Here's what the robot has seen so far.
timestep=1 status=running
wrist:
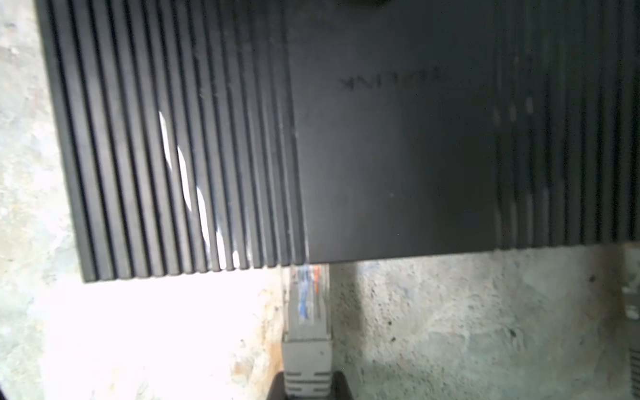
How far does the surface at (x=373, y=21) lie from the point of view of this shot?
6 cm
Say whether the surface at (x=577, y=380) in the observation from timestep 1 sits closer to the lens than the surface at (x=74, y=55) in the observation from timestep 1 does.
no
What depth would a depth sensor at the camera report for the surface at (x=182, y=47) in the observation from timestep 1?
7 cm
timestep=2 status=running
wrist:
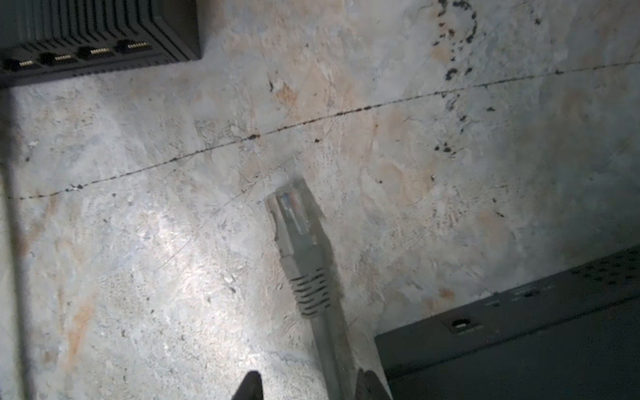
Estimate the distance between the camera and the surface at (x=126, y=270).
13 cm
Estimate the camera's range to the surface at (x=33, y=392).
13 cm
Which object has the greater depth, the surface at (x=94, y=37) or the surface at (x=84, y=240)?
the surface at (x=84, y=240)
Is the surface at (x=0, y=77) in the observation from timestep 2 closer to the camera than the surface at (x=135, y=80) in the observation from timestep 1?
no
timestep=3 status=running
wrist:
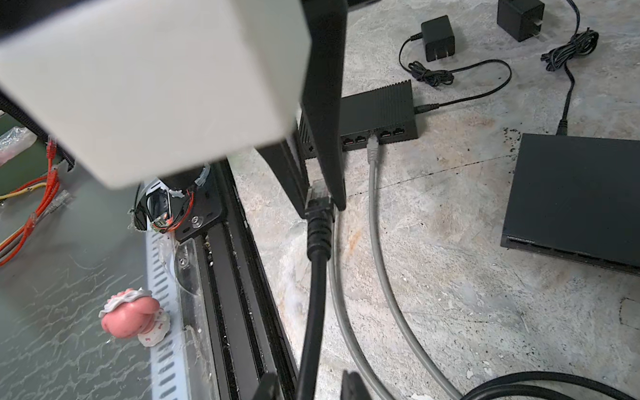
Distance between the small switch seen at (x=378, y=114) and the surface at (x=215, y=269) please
25 cm
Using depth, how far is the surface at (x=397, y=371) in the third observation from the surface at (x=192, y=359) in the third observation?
19 cm
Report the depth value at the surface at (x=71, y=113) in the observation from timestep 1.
7 cm
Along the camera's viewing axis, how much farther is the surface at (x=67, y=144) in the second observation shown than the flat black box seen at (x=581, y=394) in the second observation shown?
3 cm
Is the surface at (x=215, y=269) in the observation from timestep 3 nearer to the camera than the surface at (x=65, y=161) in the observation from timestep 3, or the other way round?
the surface at (x=215, y=269) in the observation from timestep 3
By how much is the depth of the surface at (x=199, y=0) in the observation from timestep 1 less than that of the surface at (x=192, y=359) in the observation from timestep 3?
25 cm
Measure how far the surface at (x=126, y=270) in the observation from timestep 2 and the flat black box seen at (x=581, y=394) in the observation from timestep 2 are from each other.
16 cm
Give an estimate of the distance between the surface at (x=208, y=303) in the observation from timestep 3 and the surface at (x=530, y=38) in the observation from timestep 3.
47 cm
